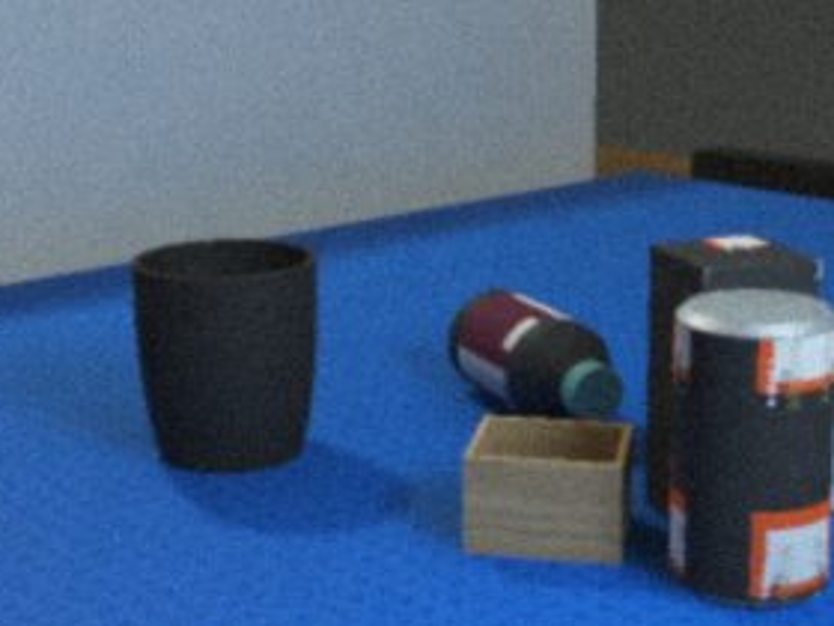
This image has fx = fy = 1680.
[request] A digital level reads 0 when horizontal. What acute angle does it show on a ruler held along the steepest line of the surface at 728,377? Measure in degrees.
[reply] 90°
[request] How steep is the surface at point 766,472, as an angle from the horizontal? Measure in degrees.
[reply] 90°
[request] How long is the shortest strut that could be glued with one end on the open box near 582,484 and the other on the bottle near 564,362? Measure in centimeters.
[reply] 8.5 cm
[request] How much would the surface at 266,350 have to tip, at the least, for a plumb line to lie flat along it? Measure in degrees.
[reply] 3°
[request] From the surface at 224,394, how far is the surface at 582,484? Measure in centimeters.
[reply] 20.1 cm
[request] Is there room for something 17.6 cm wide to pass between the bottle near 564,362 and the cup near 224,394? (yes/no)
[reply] no
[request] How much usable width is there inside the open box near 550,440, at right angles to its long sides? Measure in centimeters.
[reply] 5.4 cm
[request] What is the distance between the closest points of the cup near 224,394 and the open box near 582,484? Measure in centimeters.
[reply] 11.0 cm
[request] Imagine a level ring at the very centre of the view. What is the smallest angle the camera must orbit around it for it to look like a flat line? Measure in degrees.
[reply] 15°
